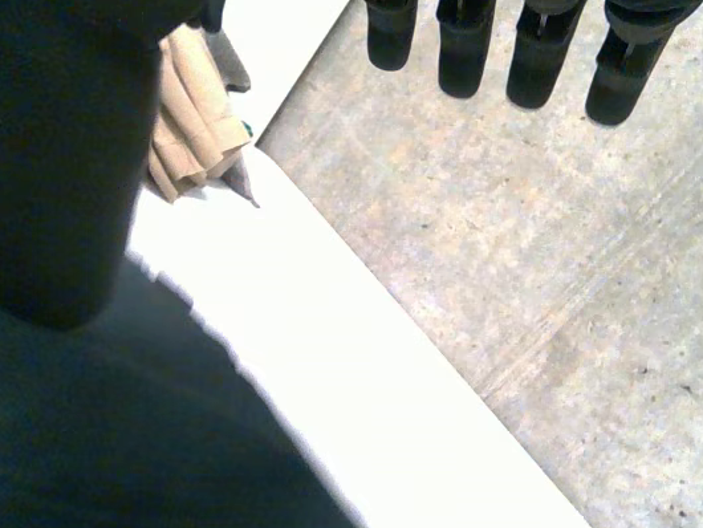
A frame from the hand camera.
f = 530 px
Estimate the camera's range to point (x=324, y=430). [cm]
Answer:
Approximately 37.6 cm
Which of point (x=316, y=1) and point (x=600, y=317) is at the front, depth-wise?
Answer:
Point (x=600, y=317)
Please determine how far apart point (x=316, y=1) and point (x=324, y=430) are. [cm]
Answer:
Approximately 69.7 cm
